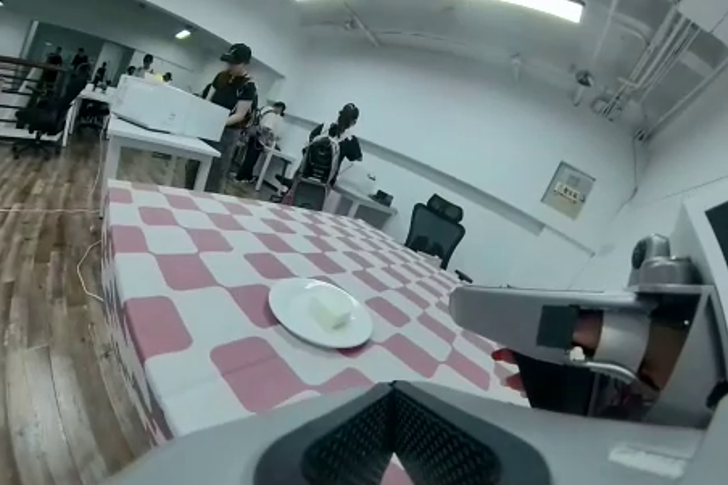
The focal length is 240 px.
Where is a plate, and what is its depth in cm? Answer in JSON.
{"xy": [295, 315], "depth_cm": 30.2}
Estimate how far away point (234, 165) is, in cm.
390.9
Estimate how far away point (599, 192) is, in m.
2.161
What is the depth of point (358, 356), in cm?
29.7
